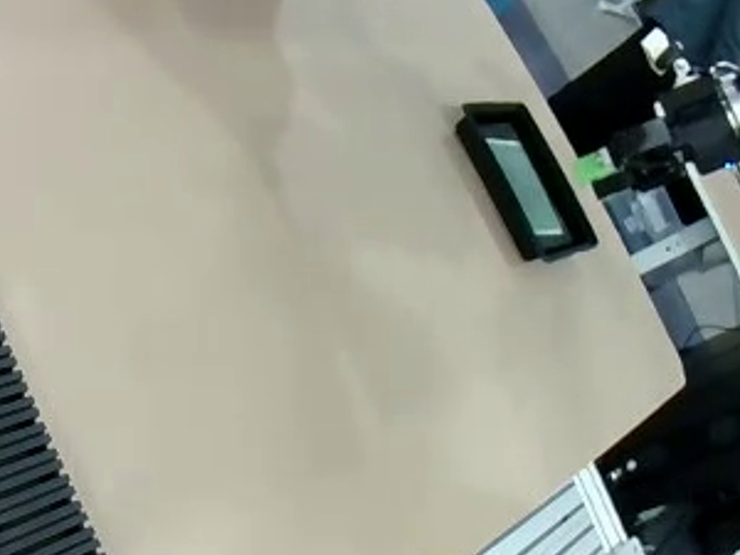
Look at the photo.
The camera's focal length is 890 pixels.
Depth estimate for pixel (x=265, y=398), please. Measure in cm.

About 60.8 cm

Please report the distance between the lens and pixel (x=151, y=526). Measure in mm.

About 499 mm

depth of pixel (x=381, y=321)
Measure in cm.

About 72.9 cm

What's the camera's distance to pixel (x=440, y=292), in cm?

About 80.4 cm

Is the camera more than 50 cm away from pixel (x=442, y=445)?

Yes

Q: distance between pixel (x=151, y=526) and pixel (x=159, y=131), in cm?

About 30.0 cm

